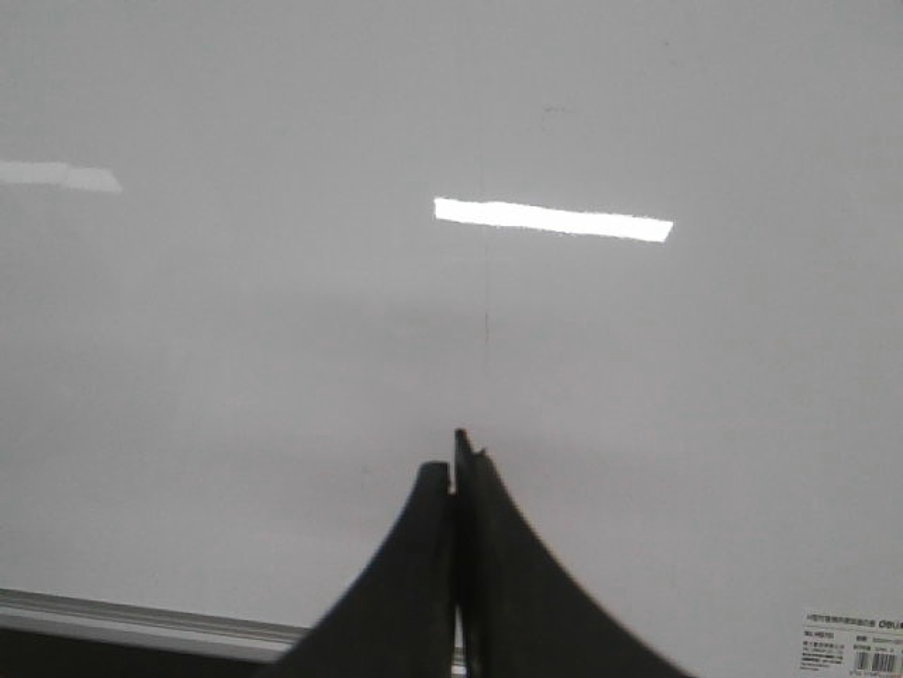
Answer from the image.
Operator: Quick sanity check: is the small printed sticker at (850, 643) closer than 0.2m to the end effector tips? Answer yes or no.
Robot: No
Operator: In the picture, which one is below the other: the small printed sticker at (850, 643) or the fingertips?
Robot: The small printed sticker at (850, 643)
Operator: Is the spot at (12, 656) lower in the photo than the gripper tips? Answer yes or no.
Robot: Yes
